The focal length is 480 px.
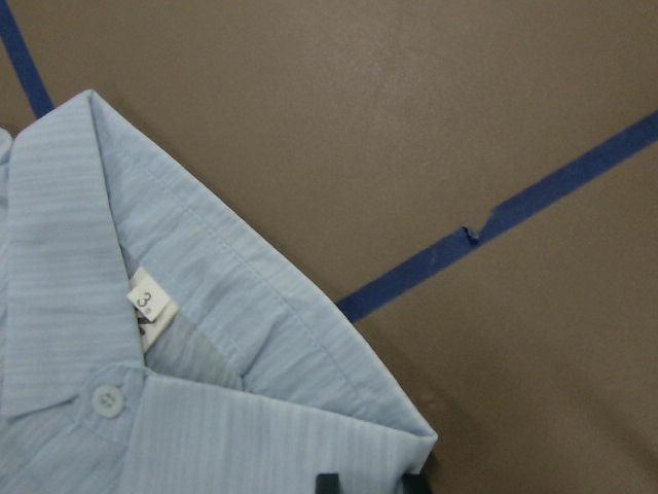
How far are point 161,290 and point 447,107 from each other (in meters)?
0.134

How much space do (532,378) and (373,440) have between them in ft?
0.192

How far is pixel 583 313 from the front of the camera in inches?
6.47

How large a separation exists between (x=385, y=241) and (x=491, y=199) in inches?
1.69

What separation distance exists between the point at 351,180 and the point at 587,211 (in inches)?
3.43

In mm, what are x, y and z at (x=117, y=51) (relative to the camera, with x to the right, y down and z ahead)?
(-98, -89, 219)

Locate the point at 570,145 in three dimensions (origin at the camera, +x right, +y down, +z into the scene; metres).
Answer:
(0.090, -0.038, 0.179)

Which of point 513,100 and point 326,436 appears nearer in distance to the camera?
point 326,436

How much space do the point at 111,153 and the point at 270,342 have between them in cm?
10.7

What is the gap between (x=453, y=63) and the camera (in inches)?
7.65

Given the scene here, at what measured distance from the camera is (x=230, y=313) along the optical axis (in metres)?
0.177

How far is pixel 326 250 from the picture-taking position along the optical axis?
0.182 metres

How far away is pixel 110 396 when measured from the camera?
176 millimetres

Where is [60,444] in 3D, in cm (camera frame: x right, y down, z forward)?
(-10.0, 7.4, 17.6)

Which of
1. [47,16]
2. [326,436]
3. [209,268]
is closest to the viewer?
[326,436]

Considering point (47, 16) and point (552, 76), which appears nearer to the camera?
point (552, 76)

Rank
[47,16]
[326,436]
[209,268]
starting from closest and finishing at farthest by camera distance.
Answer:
[326,436], [209,268], [47,16]

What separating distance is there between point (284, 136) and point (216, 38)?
0.195ft

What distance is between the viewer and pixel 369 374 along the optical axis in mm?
164

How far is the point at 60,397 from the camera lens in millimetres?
179

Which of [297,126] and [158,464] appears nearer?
[158,464]

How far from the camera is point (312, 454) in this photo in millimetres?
158

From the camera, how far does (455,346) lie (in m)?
0.168
